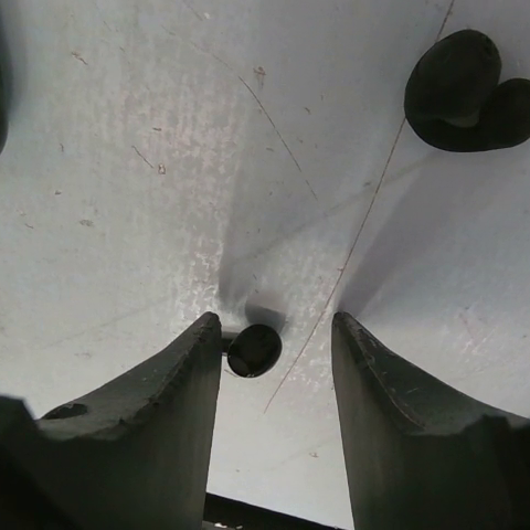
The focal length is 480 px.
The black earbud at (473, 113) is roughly 2.6 cm across.
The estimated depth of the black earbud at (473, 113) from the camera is 9.0 cm.
